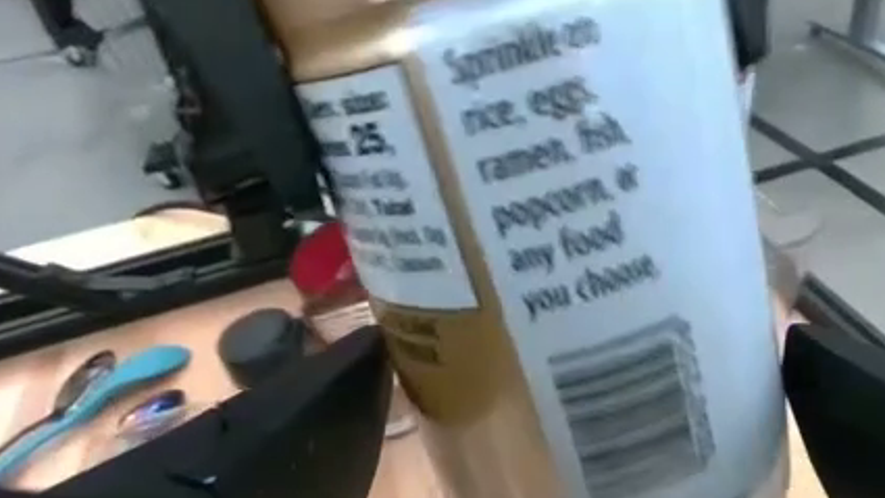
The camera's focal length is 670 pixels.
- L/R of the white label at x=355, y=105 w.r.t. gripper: left
